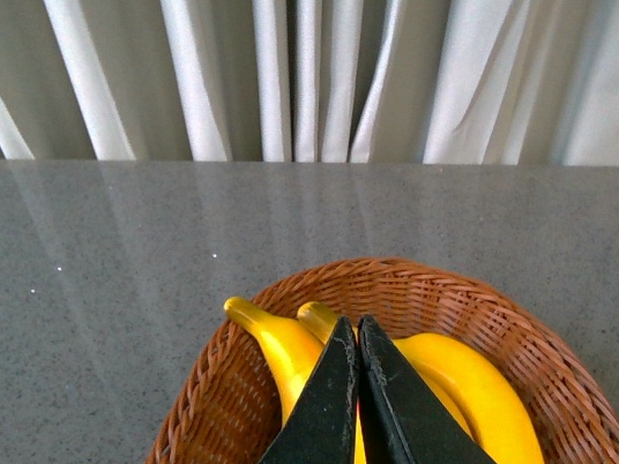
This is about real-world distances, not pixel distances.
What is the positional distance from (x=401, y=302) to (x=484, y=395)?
0.310ft

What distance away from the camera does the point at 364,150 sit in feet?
1.966

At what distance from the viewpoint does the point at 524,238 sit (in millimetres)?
478

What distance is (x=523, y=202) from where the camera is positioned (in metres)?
0.535

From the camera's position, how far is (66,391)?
0.338 metres

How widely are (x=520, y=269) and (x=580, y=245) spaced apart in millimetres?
85

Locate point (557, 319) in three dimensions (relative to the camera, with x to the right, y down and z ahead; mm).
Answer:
(210, 74, 385)

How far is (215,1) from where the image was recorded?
20.81 inches

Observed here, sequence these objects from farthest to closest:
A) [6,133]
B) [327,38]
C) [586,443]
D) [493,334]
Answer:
1. [6,133]
2. [327,38]
3. [493,334]
4. [586,443]

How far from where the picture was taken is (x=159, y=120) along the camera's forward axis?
0.637 metres

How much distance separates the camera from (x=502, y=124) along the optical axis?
0.562 meters

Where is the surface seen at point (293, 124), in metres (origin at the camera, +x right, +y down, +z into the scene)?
(-0.020, -0.141, 0.600)

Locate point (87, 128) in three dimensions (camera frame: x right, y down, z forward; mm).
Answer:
(-300, -140, 622)

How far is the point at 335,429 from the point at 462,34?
512 millimetres

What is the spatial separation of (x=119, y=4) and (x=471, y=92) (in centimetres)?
42.5

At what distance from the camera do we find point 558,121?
58.7 cm

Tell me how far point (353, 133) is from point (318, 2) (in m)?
0.169

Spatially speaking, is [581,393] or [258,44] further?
[258,44]

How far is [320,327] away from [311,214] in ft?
0.845

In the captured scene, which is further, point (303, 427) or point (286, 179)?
point (286, 179)

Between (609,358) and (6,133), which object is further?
(6,133)

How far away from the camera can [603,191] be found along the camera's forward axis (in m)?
0.554

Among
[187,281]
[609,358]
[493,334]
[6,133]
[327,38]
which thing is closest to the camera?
[493,334]
